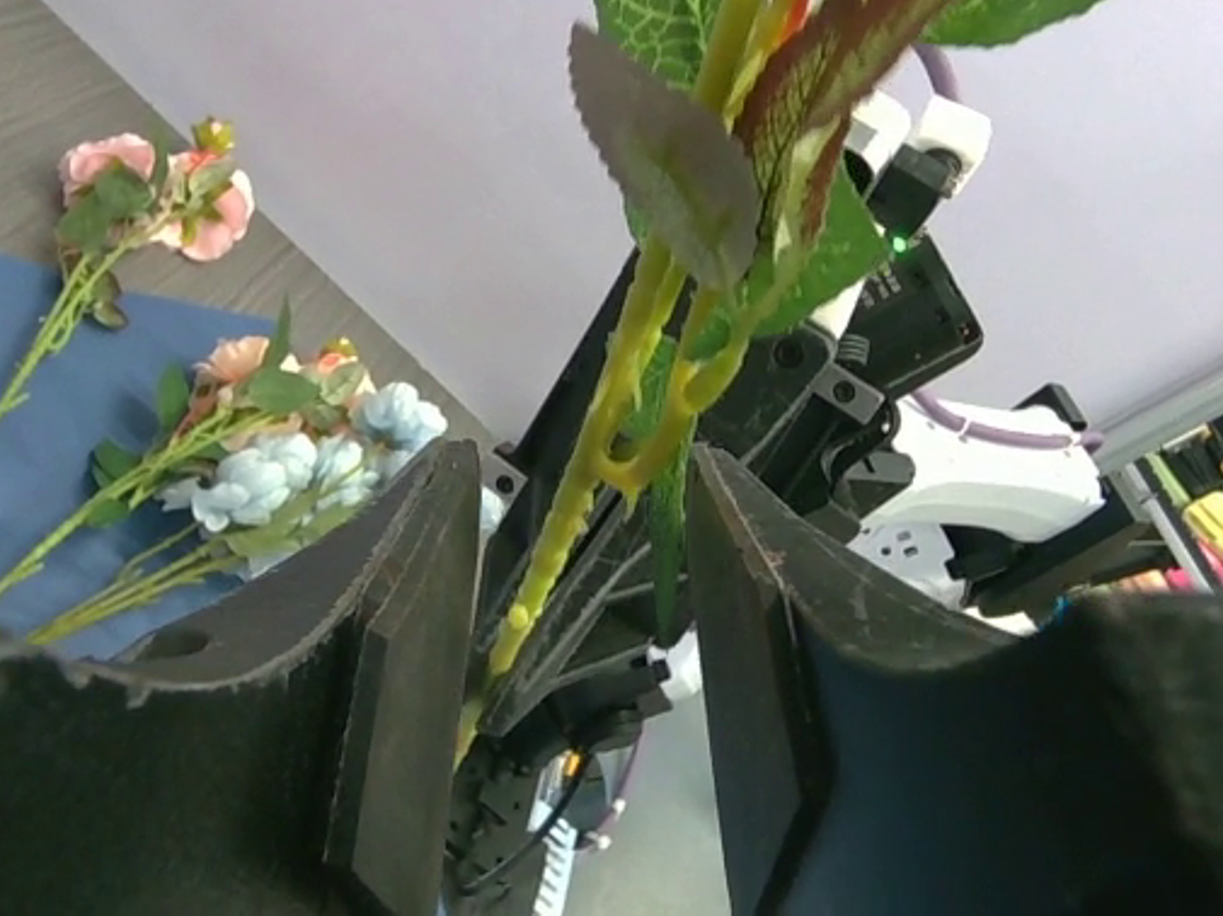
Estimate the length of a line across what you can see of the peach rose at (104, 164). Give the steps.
True span: about 6.0 cm
Opposite edges: (60, 179), (152, 148)
Apparent span = sqrt((152 - 60)^2 + (179 - 148)^2) = 97 px
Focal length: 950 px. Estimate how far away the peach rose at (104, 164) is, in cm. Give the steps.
Distance from the camera = focal length * true span / apparent span = 950 * 6.0 / 97 = 58.8 cm
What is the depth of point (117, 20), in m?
0.780
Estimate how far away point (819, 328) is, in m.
0.263
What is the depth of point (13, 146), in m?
0.634
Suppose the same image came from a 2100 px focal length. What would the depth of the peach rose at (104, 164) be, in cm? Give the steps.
Distance from the camera = focal length * true span / apparent span = 2100 * 6.0 / 97 = 129.9 cm
